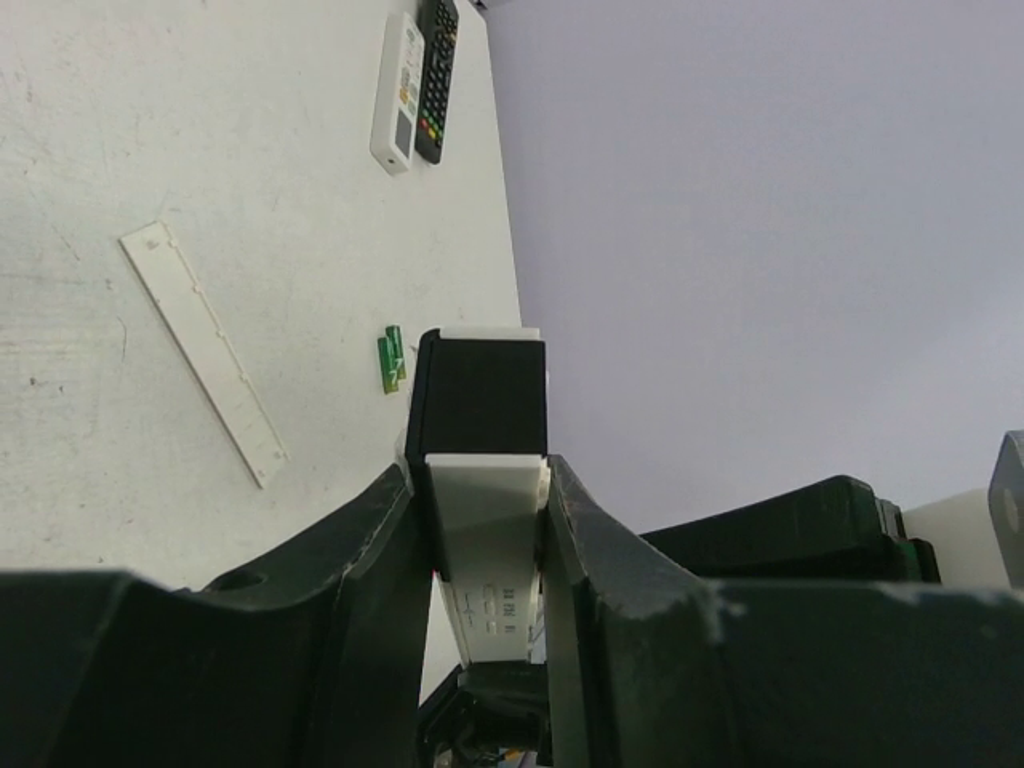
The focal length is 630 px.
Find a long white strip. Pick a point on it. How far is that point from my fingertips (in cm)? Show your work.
Where the fingertips would meet: pixel (487, 463), depth ~ 14.9 cm
Long white strip: pixel (157, 260), depth ~ 30.6 cm
Ahead = object depth - fingertip depth = 30.6 - 14.9 = 15.7 cm
Right of the fingertips ~ -16.7 cm
Down from the fingertips ~ -8.2 cm
Distance = sqrt(ahead**2 + right**2 + down**2) = sqrt(15.7**2 + (-16.7)**2 + (-8.2)**2) = 24.3 cm
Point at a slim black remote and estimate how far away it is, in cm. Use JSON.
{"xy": [436, 31], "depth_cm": 59.3}
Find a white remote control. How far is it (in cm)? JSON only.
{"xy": [396, 108], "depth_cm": 51.3}
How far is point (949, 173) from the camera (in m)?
0.663
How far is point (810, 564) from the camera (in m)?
0.174
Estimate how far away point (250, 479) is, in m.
0.352
